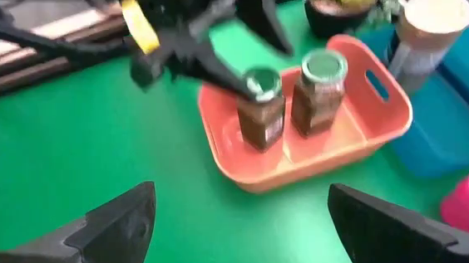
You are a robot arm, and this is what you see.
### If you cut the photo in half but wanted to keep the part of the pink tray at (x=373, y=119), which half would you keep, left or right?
right

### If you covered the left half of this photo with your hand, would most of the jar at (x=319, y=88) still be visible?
yes

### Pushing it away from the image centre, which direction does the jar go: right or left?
right

